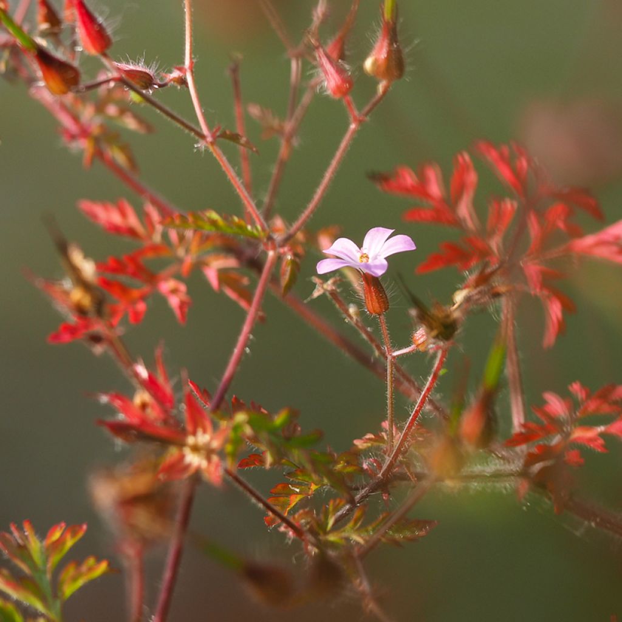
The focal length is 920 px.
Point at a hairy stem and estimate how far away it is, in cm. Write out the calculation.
Pixel: (333, 166)
Endpoints: (281, 244), (384, 82)
Span in the image = sqrt((384 - 281)^2 + (244 - 82)^2) = 192 px
Actual span ≈ 2.8 cm
Distance from the camera = focal length * actual span / span in the image = 920 * 2.8 / 192 = 13.4 cm
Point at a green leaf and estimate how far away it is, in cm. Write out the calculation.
Pixel: (214, 223)
Endpoints: (166, 218), (261, 231)
Span in the image = sqrt((261 - 166)^2 + (231 - 218)^2) = 96 px
Actual span ≈ 1.3 cm
Distance from the camera = focal length * actual span / span in the image = 920 * 1.3 / 96 = 12.5 cm
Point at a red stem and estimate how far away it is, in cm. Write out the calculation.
Pixel: (244, 331)
Endpoints: (214, 410), (276, 252)
Span in the image = sqrt((276 - 214)^2 + (410 - 252)^2) = 170 px
Actual span ≈ 2.4 cm
Distance from the camera = focal length * actual span / span in the image = 920 * 2.4 / 170 = 13.0 cm
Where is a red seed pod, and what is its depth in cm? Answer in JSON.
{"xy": [333, 74], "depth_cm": 13.2}
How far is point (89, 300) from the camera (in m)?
0.132
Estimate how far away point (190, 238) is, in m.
0.165
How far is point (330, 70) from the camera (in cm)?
13.2
